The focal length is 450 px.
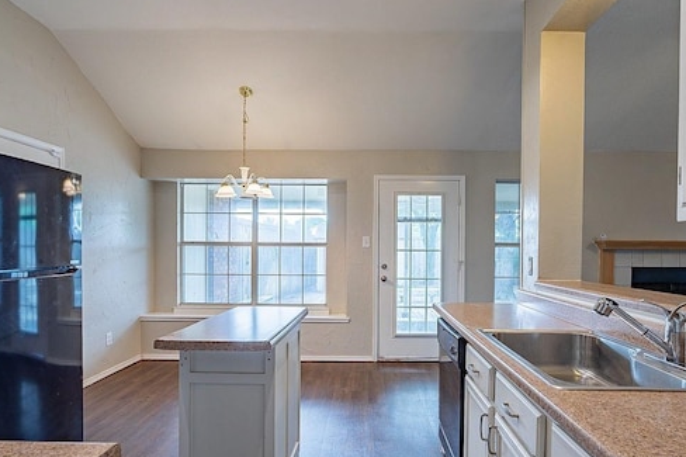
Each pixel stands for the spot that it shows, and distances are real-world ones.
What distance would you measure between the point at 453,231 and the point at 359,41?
82.0 inches

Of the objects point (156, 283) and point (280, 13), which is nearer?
point (280, 13)

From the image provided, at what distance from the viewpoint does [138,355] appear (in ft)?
15.4

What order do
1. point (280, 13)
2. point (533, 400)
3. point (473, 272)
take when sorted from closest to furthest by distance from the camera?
point (533, 400) < point (280, 13) < point (473, 272)

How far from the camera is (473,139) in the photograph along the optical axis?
4.46m

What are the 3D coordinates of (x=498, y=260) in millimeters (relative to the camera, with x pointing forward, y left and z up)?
(4704, -1677, -351)

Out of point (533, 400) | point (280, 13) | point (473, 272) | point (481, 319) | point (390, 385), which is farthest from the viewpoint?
point (473, 272)

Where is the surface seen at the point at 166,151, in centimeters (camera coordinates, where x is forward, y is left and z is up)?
(486, 185, 81)

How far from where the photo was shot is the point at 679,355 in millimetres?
1231

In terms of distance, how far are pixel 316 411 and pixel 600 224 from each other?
343 cm

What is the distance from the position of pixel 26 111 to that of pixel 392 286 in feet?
11.0

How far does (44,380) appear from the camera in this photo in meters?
2.14

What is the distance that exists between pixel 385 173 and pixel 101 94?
272cm

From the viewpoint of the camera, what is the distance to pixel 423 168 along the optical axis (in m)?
4.65

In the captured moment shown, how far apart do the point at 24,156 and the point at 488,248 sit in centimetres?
401

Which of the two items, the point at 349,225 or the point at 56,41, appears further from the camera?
the point at 349,225

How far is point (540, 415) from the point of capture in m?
1.08

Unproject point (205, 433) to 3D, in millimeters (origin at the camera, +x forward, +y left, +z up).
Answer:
(1763, 546, -823)

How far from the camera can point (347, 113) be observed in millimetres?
4235

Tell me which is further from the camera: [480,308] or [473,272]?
[473,272]

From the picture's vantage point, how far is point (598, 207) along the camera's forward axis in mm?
4511

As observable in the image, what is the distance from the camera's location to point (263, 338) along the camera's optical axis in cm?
172

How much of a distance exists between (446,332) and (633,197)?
3.38 metres
